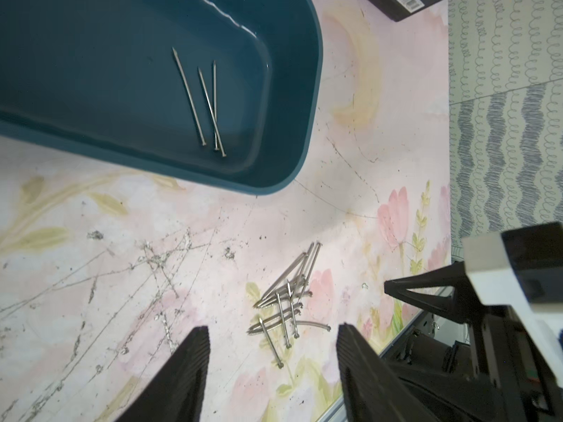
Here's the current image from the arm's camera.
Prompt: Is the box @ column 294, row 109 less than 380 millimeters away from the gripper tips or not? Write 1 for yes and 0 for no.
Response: 1

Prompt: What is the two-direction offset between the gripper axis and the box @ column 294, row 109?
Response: right 20 millimeters, then up 64 millimeters

